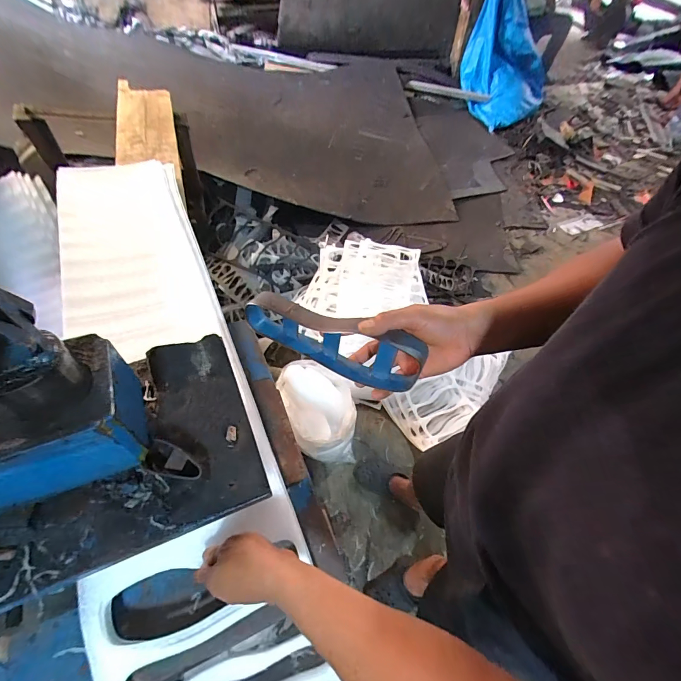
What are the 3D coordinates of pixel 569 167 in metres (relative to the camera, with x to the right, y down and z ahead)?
(1.480, -1.121, 2.282)

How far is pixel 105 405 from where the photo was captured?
317 millimetres

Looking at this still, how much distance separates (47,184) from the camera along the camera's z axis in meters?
1.341

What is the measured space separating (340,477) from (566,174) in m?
2.336

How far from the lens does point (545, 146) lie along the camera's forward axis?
230.0cm

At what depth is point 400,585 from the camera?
107.9 cm

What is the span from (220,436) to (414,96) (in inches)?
104.03

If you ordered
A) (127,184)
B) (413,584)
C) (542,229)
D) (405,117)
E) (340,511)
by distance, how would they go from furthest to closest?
1. (405,117)
2. (542,229)
3. (340,511)
4. (413,584)
5. (127,184)

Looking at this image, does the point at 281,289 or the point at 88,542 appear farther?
the point at 281,289

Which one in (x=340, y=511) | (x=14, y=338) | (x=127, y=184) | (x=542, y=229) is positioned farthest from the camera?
(x=542, y=229)

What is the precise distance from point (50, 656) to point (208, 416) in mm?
331

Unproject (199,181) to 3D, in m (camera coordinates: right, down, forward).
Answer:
(-0.604, -0.683, 1.518)

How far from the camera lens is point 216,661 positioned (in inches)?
17.00

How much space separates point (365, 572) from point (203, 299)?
38.93 inches

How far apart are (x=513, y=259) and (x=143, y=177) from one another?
172.6 centimetres

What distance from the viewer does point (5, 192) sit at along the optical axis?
55.73 inches

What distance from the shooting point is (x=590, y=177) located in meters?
2.281

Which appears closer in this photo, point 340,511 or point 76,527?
point 76,527

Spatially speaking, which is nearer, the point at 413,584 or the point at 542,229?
the point at 413,584

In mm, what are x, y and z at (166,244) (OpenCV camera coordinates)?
(-400, -220, 812)

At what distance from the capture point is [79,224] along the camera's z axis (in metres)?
0.838

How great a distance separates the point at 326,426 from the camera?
3.425ft

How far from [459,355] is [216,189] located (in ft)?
5.162
